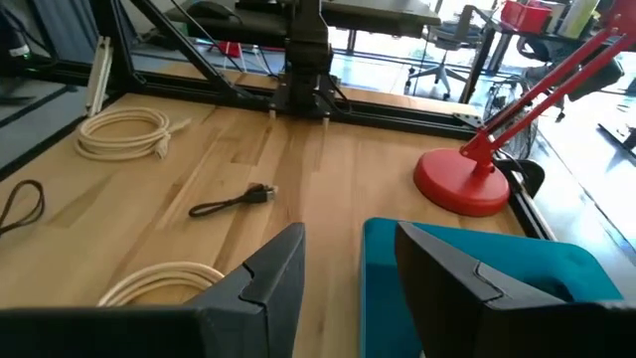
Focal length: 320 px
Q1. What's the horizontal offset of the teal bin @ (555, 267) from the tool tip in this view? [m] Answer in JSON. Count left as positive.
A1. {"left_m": -0.258}

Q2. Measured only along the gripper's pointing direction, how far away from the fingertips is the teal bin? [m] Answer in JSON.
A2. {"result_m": 0.217}

